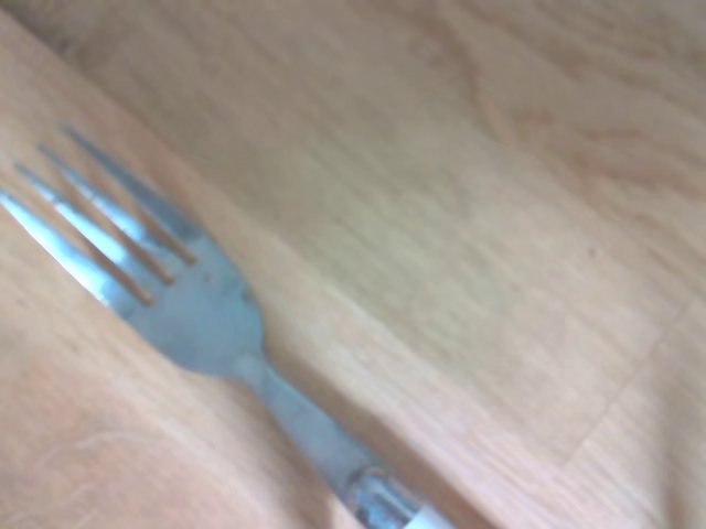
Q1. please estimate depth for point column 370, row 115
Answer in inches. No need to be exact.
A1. 7 inches.

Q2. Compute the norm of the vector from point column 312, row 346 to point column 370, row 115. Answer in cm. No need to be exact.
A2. 6 centimetres.

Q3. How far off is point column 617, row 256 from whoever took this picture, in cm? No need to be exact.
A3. 16 centimetres.

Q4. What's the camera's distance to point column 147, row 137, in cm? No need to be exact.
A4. 17 centimetres.

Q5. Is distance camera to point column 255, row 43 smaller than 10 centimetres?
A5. No.

